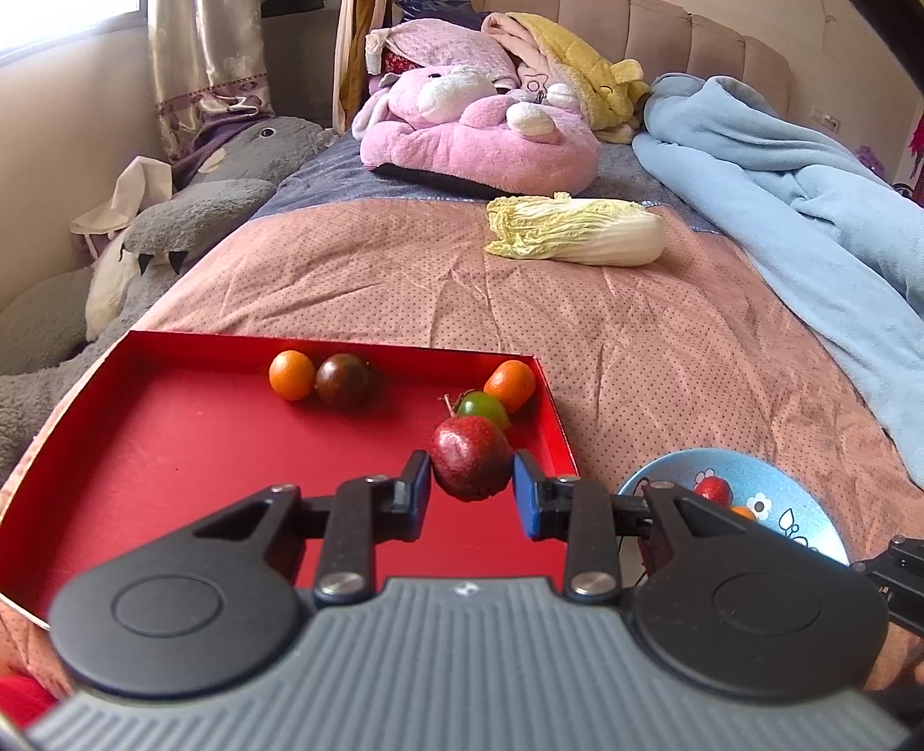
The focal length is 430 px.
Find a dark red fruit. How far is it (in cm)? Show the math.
Pixel: (469, 452)
Endpoints: (470, 416), (470, 500)
Size in the image = 500 - 416 = 84 px
Actual size: about 2.9 cm
Distance from the camera = focal length * actual size / size in the image = 430 * 2.9 / 84 = 14.8 cm
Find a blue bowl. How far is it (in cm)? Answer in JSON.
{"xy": [771, 494], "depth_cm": 25.2}
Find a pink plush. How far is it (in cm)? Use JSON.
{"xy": [444, 121], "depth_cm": 56.7}
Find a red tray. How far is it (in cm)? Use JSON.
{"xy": [178, 426], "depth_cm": 24.9}
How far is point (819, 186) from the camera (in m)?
0.48
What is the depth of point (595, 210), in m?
0.45
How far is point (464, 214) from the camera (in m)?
0.53
